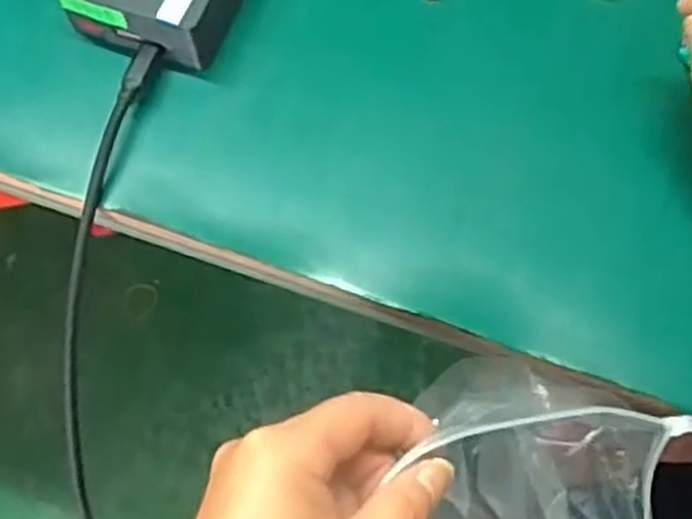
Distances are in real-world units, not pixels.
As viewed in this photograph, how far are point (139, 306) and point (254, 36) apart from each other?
2.552 ft

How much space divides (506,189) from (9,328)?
91.6cm

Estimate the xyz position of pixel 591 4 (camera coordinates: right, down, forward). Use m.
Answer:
(0.117, -0.122, 0.406)

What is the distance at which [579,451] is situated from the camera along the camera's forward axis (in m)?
0.37

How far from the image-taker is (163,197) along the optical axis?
0.38 meters

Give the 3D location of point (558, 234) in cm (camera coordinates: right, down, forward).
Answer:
(8.9, -1.0, 36.0)

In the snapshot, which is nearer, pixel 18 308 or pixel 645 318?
pixel 645 318

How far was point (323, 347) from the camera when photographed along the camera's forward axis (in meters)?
1.13

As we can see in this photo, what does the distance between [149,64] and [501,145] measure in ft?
0.53

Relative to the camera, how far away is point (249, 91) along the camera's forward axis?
401mm

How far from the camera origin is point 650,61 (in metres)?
0.39

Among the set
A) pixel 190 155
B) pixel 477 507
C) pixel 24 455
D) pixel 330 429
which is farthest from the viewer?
pixel 24 455

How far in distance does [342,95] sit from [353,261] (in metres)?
0.09

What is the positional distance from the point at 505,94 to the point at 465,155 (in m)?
0.04

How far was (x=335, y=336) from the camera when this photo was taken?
3.704 ft

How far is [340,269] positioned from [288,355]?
30.74 inches

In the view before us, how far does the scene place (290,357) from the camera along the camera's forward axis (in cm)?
112.9

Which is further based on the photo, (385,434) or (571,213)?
(571,213)

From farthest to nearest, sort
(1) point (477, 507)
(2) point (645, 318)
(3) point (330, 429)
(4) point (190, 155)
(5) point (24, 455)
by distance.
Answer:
(5) point (24, 455), (1) point (477, 507), (4) point (190, 155), (2) point (645, 318), (3) point (330, 429)

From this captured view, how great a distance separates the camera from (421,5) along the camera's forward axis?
0.41m

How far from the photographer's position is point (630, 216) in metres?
0.36

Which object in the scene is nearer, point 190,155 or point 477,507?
point 190,155

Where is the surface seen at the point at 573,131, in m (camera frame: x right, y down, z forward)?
(0.102, -0.057, 0.382)
